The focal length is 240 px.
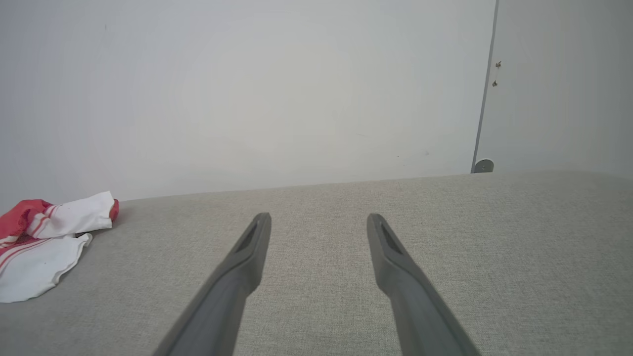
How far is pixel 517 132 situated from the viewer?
0.528 meters

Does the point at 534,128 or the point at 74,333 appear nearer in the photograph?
the point at 74,333

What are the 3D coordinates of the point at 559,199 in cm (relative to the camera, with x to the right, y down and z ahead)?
(30.4, 2.9, 29.2)

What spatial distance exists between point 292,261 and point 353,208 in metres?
0.114

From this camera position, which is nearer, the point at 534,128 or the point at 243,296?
the point at 243,296

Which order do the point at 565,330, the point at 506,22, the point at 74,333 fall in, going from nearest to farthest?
the point at 565,330 → the point at 74,333 → the point at 506,22

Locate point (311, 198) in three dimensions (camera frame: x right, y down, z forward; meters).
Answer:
(-0.005, 0.034, 0.382)

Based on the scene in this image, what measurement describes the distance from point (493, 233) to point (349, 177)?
14.95 inches

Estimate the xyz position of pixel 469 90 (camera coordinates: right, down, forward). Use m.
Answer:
(0.313, -0.174, 0.491)

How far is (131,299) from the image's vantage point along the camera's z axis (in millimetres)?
262

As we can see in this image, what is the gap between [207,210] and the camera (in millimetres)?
409

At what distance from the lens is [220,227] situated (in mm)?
349

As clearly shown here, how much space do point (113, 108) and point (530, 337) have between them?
85.1 centimetres

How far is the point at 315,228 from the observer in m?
0.311

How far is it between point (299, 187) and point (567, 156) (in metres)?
0.618

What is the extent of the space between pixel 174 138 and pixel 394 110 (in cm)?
54.5

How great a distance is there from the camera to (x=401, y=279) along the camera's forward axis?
75mm

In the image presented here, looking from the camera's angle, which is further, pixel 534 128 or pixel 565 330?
pixel 534 128

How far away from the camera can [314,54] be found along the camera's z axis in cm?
49.8

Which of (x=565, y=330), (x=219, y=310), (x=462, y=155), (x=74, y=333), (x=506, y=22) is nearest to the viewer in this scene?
(x=219, y=310)

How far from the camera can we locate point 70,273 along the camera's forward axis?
0.328 meters

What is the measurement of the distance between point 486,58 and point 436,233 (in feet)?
1.306

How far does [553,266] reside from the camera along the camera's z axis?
21.4 centimetres
